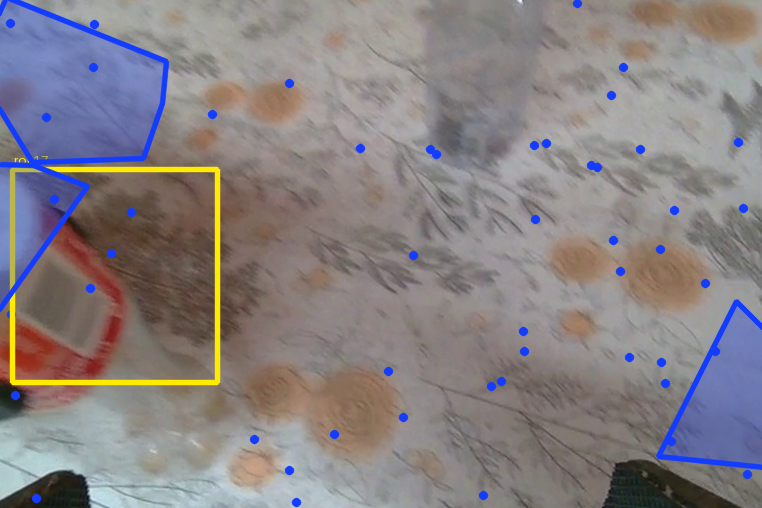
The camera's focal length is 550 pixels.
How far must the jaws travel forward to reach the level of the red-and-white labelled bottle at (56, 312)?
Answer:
Approx. 5.5 cm.
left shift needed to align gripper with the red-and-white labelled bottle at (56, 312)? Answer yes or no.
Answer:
Yes.
